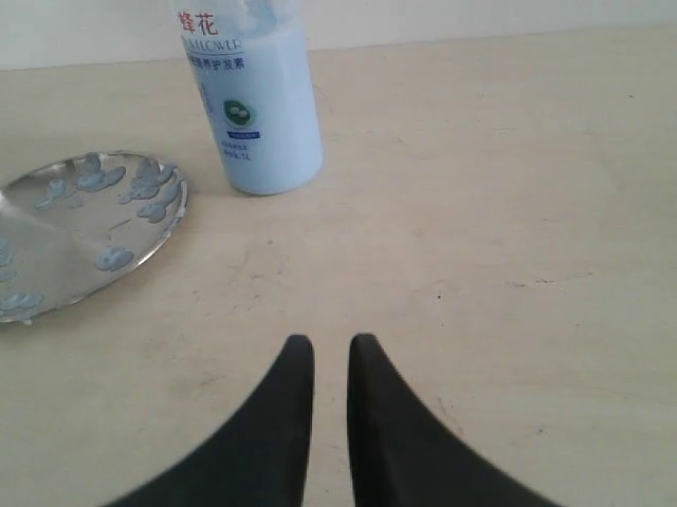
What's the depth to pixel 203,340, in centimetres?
roughly 32.7 centimetres
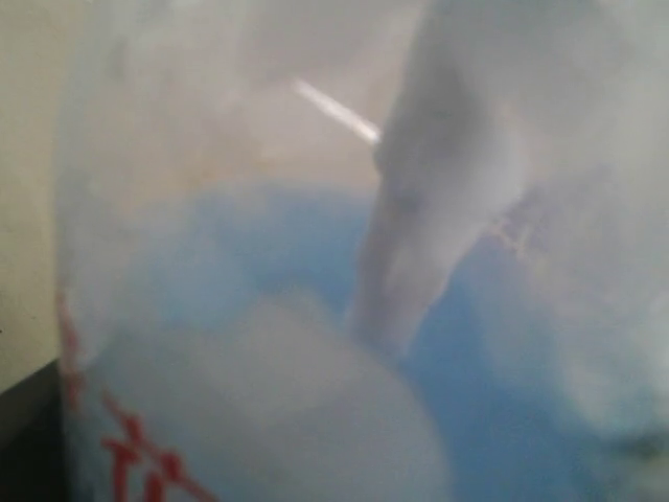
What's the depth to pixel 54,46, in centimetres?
roughly 33.5 centimetres
